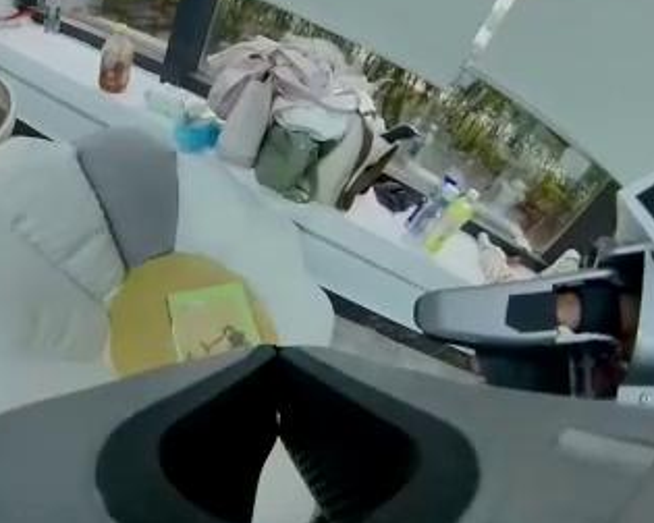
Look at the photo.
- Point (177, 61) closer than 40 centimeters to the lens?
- No
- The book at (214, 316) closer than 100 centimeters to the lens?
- Yes
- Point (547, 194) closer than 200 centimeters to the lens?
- Yes
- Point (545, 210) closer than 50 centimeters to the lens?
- No
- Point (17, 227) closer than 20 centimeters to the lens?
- No
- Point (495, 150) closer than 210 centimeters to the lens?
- Yes
